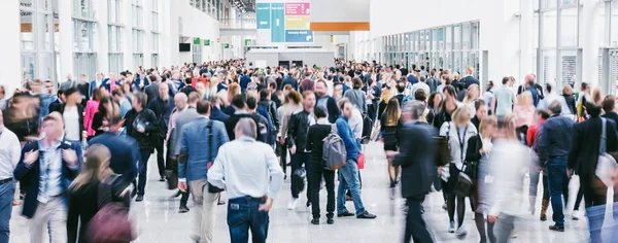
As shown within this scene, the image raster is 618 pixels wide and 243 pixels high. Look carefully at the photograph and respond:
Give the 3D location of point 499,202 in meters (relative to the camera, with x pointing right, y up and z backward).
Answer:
(1.67, -0.71, -7.06)

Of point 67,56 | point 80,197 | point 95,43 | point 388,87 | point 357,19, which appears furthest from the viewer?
point 357,19

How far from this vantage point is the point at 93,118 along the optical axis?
12.1 meters

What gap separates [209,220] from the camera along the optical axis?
838cm

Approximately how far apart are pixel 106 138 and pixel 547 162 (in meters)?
5.11

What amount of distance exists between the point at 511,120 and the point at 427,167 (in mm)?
916

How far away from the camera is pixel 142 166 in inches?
453

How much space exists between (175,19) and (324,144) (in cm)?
3689

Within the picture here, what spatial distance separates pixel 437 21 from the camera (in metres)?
29.9

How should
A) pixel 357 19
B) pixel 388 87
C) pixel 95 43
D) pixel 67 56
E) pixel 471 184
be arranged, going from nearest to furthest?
pixel 471 184, pixel 388 87, pixel 67 56, pixel 95 43, pixel 357 19

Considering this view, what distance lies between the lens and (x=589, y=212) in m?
5.59

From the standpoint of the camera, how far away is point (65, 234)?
30.4 feet

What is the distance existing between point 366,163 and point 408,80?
16.8ft

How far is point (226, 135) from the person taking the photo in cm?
851

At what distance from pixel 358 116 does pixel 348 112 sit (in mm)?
797

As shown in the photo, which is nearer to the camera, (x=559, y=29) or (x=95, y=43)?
(x=559, y=29)

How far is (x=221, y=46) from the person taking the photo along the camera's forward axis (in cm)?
7812

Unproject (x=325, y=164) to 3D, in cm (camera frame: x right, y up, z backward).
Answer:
(21, -53, -991)

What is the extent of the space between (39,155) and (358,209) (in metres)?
4.60

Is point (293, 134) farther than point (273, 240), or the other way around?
point (293, 134)

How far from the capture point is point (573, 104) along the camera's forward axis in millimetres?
13906

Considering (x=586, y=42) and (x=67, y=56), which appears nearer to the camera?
(x=586, y=42)

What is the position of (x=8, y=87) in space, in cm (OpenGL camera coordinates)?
(-690, 79, -1847)
